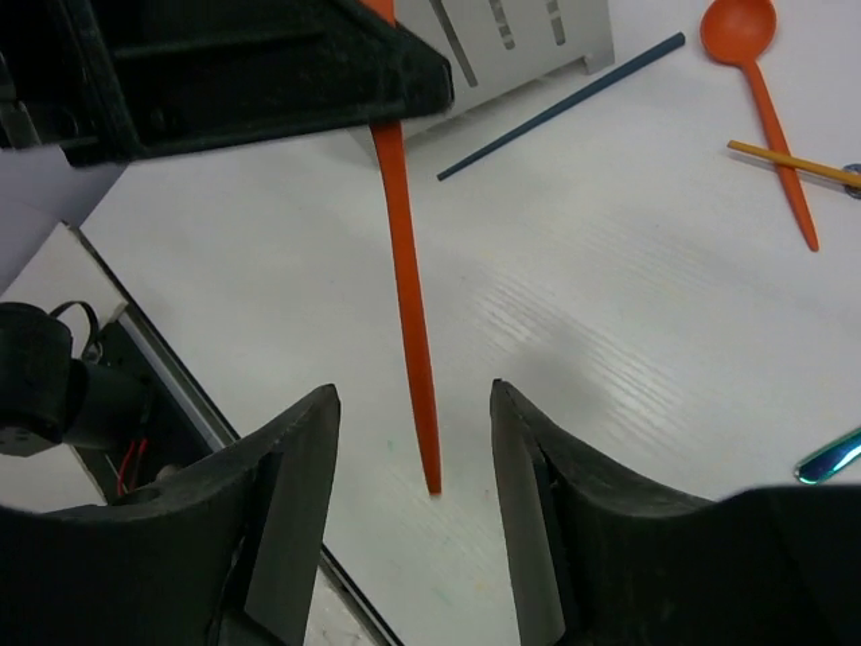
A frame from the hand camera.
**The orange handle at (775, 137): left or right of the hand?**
Right.

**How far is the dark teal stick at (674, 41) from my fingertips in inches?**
~13.0 in.

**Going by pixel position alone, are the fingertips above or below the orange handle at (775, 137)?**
Below.

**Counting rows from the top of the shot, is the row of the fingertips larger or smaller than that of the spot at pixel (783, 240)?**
Larger.

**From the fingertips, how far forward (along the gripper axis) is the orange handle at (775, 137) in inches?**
~7.6 in.

